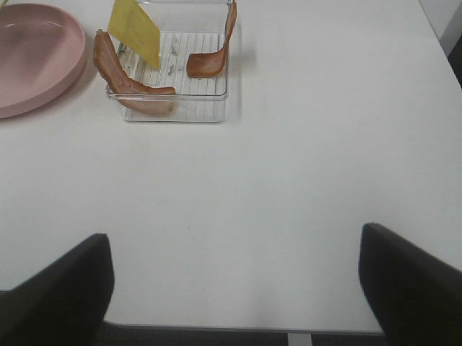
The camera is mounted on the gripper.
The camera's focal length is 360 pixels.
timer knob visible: No.
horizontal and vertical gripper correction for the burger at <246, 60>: Not found.
the cheese at <133, 29> L/R of the jaws: Left.
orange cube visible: No.
